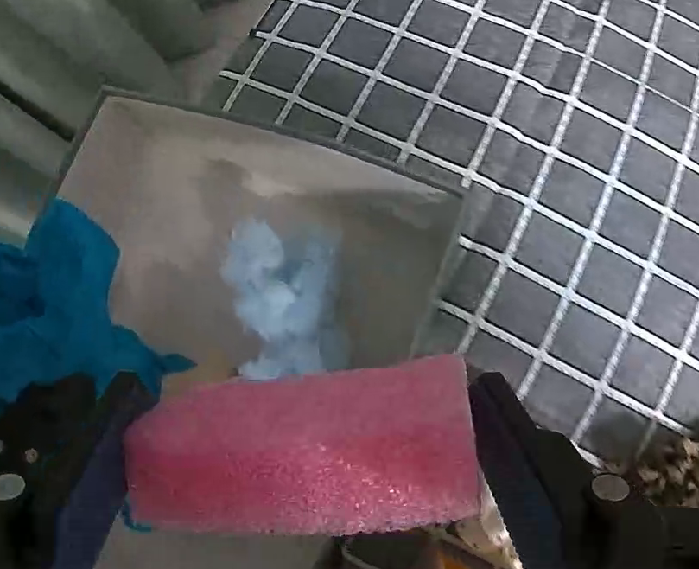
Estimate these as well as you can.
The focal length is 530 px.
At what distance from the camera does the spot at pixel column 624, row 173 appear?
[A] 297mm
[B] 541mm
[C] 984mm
A
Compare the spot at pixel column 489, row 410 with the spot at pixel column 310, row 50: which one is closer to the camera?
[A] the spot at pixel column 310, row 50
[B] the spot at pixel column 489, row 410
B
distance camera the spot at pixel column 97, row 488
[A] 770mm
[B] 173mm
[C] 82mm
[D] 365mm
C
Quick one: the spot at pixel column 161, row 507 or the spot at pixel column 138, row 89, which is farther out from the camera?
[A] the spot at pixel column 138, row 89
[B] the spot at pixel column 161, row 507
A
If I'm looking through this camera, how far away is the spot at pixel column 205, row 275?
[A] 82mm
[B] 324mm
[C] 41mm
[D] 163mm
B
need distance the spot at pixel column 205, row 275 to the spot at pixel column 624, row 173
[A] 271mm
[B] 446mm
A
